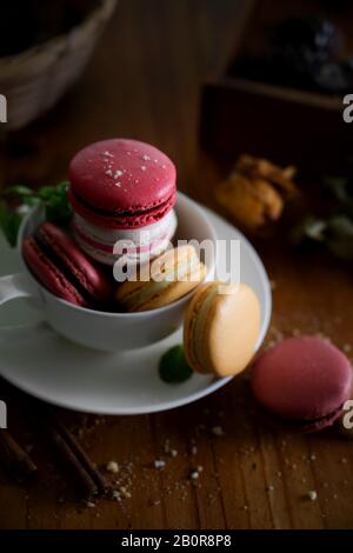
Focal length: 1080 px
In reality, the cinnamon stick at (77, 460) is 10 mm wide.
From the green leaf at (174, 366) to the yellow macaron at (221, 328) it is 29 mm.
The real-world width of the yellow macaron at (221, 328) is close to 39 mm.
